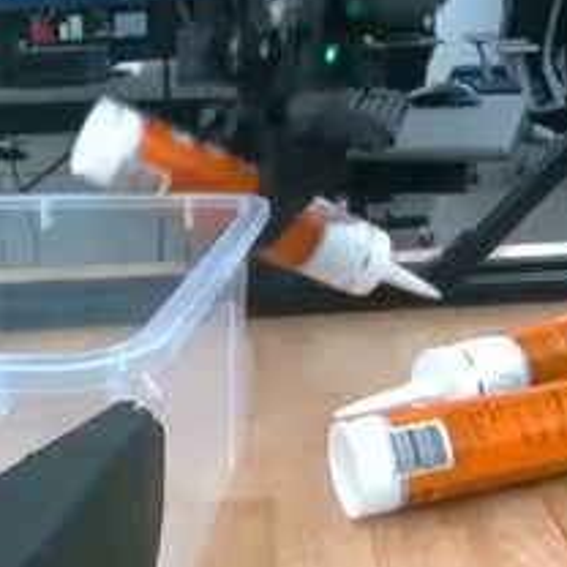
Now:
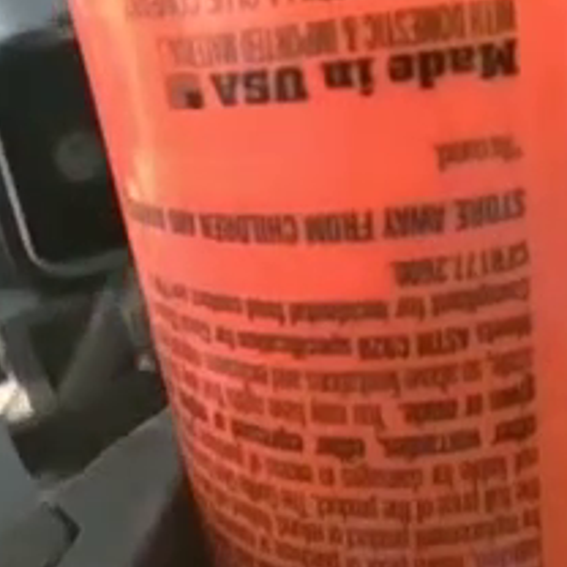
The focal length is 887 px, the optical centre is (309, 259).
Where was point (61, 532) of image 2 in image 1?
on the gripper
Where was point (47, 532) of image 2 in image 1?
on the gripper
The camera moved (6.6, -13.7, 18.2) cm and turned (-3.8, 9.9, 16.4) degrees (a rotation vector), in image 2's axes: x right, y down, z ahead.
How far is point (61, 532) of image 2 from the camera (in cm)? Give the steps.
In image 1: it moves with the camera, so can't triangulate
Depth by eye ≈ 6.9 cm
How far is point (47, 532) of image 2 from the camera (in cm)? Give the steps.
In image 1: it moves with the camera, so can't triangulate
Depth by eye ≈ 6.9 cm
